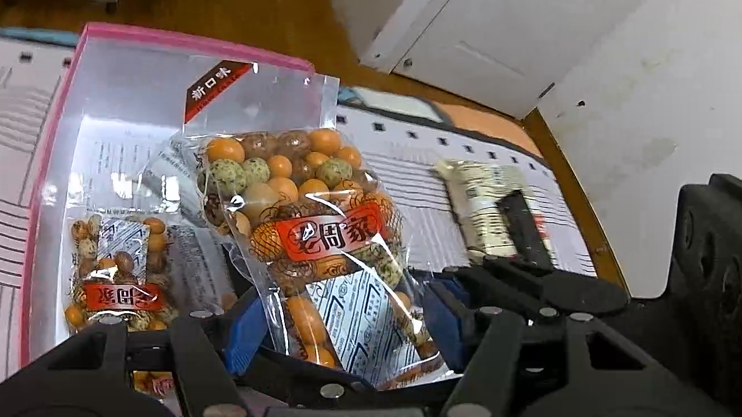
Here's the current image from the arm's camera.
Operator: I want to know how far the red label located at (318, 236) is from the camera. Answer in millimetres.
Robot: 174mm
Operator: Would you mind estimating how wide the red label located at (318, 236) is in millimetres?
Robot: 17mm
